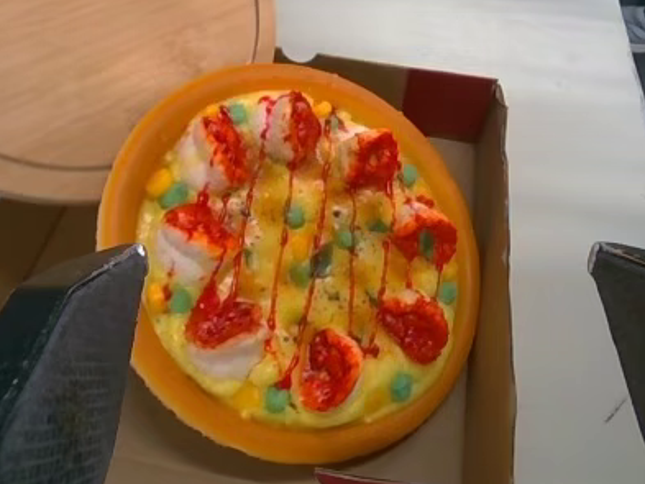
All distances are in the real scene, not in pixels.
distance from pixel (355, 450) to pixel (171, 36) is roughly 19.4 centimeters
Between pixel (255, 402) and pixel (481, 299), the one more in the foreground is pixel (255, 402).
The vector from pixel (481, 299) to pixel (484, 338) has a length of 2.1 centimeters.
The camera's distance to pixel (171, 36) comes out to 28.7 centimeters.
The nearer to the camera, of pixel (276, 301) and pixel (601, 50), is pixel (276, 301).
